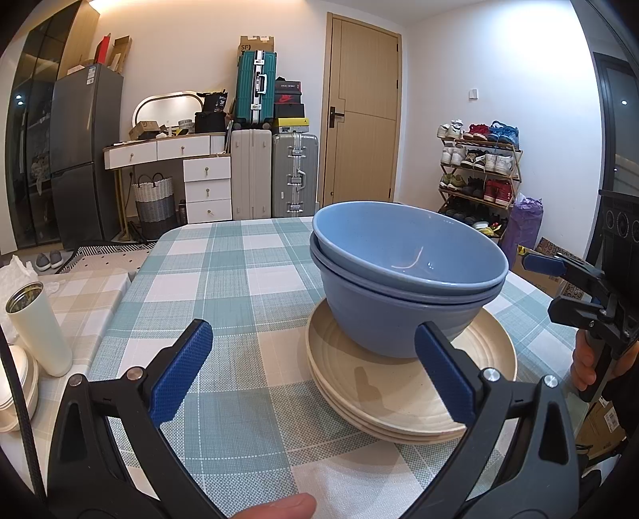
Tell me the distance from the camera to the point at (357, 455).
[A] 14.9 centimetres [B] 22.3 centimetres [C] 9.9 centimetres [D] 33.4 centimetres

A

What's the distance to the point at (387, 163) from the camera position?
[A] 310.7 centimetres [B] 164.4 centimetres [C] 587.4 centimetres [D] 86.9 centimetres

A

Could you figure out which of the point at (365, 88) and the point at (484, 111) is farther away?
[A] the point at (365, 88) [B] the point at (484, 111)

A

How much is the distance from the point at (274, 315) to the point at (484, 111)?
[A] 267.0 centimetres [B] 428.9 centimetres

A

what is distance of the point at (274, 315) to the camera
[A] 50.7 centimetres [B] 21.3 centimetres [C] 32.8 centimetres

C

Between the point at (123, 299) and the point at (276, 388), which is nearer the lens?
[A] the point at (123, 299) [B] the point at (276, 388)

B

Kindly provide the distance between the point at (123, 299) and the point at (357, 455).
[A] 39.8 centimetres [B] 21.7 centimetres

A

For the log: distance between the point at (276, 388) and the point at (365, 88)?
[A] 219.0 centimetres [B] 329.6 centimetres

B

